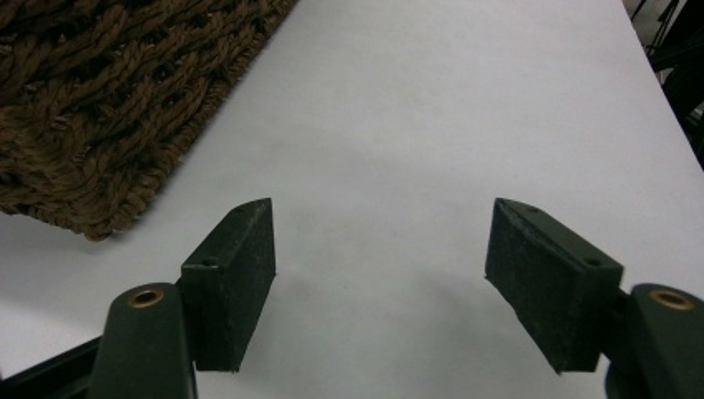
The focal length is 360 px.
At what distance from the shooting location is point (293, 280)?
11.2 centimetres

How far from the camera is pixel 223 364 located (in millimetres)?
66

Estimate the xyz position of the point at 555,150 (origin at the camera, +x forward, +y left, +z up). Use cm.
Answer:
(15.8, -9.0, 2.2)

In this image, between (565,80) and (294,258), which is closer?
(294,258)

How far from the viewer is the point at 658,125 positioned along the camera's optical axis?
17.5 centimetres

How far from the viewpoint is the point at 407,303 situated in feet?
0.363

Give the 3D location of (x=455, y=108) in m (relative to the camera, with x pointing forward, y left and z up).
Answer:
(0.170, -0.050, 0.043)

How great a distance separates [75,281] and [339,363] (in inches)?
3.22

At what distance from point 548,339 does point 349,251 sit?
64mm

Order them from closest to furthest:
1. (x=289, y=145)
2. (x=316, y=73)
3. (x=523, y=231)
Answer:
(x=523, y=231) < (x=289, y=145) < (x=316, y=73)

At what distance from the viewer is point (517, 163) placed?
151 millimetres

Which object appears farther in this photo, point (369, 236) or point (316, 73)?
point (316, 73)

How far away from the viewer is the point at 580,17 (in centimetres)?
23.8

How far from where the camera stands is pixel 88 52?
0.085 metres

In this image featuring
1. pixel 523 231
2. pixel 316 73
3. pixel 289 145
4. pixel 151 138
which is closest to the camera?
pixel 523 231

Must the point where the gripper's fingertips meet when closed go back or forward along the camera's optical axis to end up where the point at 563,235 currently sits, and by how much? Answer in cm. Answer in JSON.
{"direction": "back", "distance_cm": 4.0}

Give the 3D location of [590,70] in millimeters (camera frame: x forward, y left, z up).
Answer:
(200, -134, 73)

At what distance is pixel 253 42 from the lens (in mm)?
166

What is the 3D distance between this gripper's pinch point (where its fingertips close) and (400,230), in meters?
0.017

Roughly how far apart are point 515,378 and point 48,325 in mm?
130

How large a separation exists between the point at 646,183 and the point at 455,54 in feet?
0.361

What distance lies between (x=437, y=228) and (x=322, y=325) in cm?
5.2

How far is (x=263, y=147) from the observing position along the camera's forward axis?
0.475 ft

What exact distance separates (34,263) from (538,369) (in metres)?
0.153

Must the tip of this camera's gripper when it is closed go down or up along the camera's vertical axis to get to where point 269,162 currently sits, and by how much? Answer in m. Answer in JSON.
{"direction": "up", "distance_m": 0.023}

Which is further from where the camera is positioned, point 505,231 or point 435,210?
point 435,210

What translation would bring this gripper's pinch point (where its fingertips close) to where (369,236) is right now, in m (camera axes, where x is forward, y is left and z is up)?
(0.011, 0.003, -0.004)
